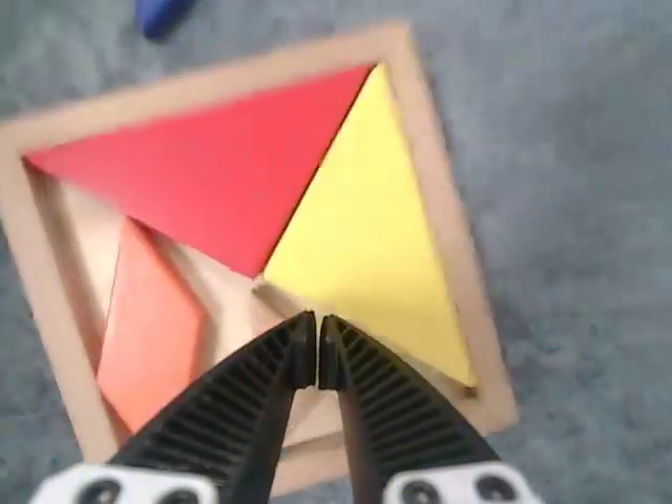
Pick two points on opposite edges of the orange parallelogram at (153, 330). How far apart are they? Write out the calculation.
True size ≈ 2.6 cm
Endpoints: (107, 322), (204, 339)
Apparent size = √((204 - 107)² + (339 - 322)²) = 98 px
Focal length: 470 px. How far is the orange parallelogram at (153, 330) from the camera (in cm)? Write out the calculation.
Distance from the camera = focal length · true size / apparent size = 470 · 2.6 / 98 = 12.5 cm
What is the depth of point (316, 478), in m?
0.141
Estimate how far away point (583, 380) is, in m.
0.151
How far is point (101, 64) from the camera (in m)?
0.134
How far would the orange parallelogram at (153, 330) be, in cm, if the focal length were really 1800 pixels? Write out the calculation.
Distance from the camera = focal length · true size / apparent size = 1800 · 2.6 / 98 = 47.8 cm
